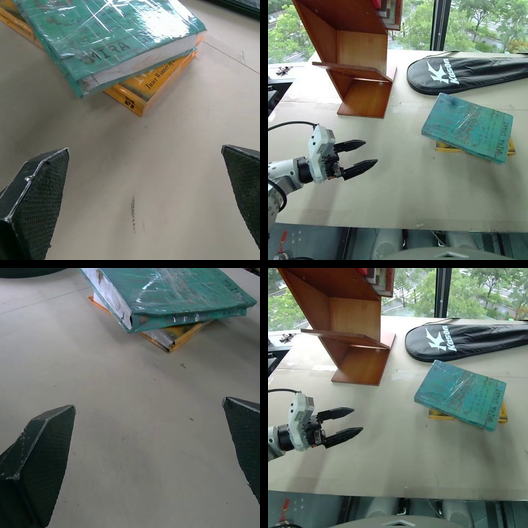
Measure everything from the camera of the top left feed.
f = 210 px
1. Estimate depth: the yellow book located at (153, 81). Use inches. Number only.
8.7
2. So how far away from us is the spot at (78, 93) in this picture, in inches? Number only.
7.1
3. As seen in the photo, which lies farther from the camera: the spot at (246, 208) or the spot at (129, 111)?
spot at (129, 111)
